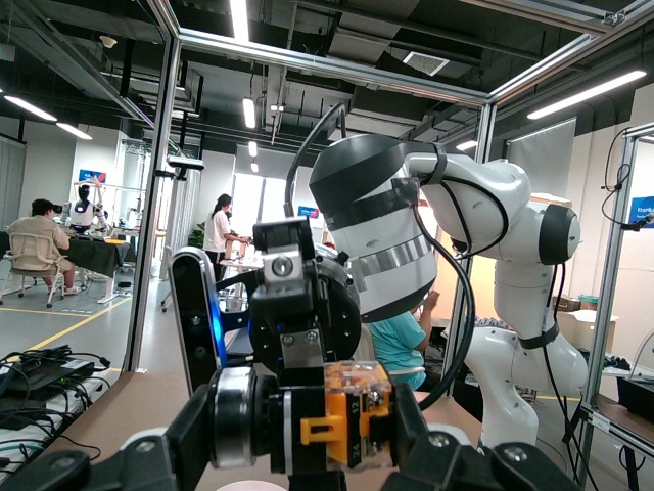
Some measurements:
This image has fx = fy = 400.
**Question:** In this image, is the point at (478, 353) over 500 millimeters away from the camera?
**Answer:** yes

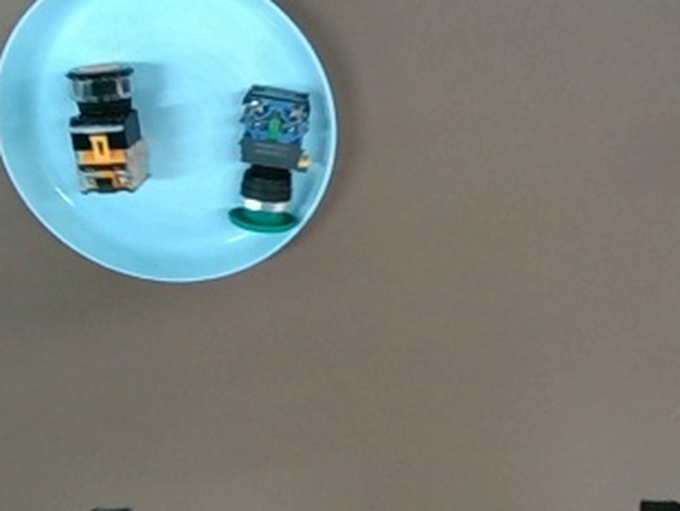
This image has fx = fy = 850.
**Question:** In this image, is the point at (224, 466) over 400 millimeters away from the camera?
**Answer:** yes

